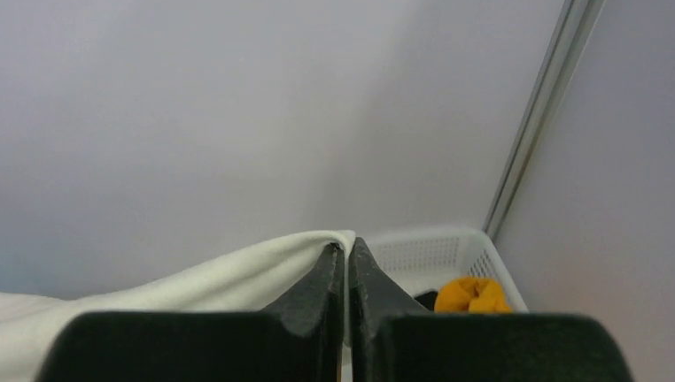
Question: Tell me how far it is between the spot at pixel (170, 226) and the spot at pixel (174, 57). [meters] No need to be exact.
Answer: 0.34 m

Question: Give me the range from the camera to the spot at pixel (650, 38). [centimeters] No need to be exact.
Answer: 39 cm

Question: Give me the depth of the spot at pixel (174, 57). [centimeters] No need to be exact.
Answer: 48 cm

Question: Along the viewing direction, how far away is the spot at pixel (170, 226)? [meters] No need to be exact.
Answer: 0.70 m

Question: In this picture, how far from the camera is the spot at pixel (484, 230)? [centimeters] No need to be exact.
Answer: 76 cm

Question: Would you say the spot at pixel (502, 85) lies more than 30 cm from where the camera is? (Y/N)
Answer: Y

